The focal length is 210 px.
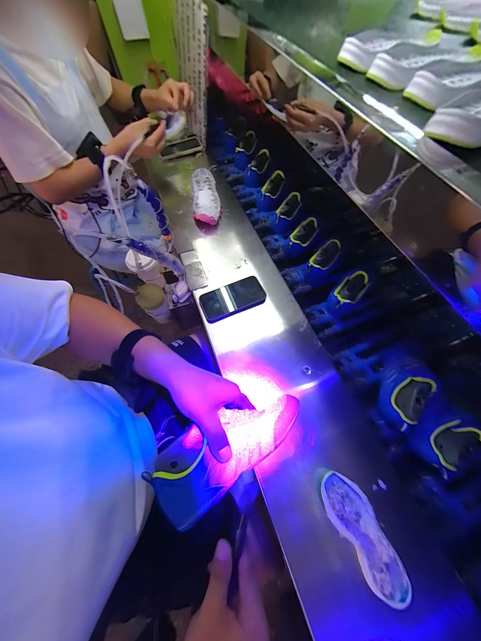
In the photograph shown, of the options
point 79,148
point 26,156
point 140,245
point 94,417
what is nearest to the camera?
point 94,417

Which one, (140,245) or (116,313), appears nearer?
(116,313)

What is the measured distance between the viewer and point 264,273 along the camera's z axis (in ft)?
1.928

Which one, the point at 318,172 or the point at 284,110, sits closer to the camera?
the point at 284,110

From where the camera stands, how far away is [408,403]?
418mm

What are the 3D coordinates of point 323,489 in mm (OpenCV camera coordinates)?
(143, 294, 370)

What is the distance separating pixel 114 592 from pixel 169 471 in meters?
0.266

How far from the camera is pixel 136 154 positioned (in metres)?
0.615

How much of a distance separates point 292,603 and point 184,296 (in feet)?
2.311

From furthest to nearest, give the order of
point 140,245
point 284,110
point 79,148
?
point 284,110, point 79,148, point 140,245

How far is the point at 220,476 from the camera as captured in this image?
9.45 inches

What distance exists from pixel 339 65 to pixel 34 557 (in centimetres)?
80.1

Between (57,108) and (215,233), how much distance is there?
0.491 metres

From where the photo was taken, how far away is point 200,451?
0.252 meters

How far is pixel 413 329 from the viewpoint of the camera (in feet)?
1.886

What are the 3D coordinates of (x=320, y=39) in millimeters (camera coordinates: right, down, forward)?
(305, -1077, 818)

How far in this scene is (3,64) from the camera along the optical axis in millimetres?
450

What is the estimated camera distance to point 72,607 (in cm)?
20.3

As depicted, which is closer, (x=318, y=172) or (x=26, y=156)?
(x=26, y=156)

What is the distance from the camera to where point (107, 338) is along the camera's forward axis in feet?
1.123

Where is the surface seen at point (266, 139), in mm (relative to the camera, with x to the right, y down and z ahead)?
(100, -700, 827)

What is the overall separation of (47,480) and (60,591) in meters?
0.093

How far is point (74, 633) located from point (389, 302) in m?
0.789
